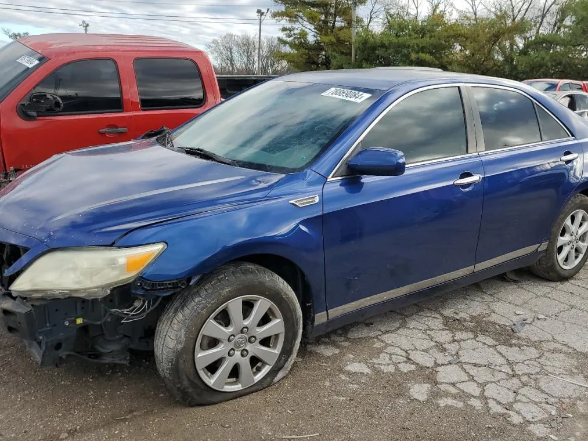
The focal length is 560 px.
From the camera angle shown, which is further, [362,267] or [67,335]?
[362,267]

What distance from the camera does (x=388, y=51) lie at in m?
30.9

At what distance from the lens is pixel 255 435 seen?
102 inches

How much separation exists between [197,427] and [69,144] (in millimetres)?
3970

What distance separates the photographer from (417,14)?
44.6 meters

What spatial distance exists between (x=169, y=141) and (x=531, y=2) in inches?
1927

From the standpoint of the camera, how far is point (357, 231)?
303 cm

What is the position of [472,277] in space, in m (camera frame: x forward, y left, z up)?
(3.81, -1.22, -0.39)

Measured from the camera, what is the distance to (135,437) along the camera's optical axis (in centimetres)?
254

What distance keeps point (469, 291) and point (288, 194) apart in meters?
2.21

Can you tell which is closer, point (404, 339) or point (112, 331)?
point (112, 331)

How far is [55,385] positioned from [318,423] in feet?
4.53

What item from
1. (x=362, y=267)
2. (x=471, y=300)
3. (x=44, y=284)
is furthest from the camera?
(x=471, y=300)

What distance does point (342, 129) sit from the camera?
3.15m

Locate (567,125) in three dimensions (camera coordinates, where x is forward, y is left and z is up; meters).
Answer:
(4.37, -2.14, 0.75)

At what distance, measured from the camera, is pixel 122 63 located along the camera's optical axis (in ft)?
19.6

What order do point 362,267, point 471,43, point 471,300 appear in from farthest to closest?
point 471,43, point 471,300, point 362,267

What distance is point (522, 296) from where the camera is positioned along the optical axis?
14.1 ft

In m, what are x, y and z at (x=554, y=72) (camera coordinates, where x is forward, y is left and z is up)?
(31.83, -14.79, 8.43)

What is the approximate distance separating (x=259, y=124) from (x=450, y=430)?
2.05 m

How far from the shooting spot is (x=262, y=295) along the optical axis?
2742 mm

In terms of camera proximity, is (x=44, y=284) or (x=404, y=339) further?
(x=404, y=339)

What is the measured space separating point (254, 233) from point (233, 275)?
221mm
